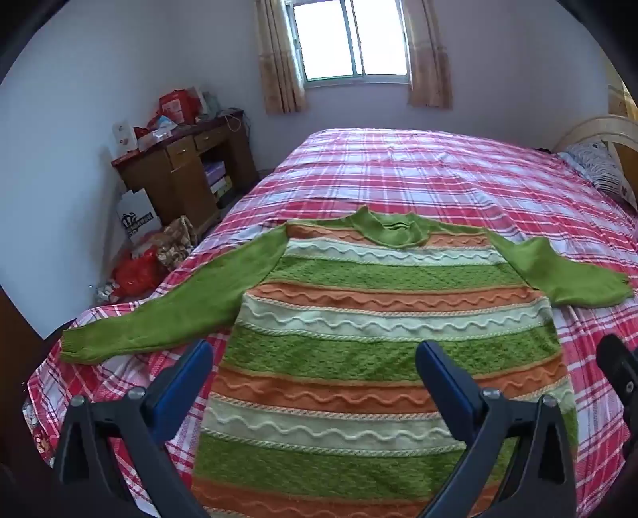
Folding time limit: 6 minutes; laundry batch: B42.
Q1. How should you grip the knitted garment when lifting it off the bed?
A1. Gently, by both shoulders, without stretching it.

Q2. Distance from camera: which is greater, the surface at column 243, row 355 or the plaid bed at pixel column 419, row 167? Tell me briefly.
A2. Looks like the plaid bed at pixel column 419, row 167.

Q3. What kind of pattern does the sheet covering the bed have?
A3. The sheet has a red and white plaid pattern.

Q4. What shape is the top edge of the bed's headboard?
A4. The top edge of the headboard is curved like an arch.

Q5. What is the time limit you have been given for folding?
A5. The folding time limit is 6 minutes.

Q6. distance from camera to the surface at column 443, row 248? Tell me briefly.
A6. I'd say 31.5 centimetres.

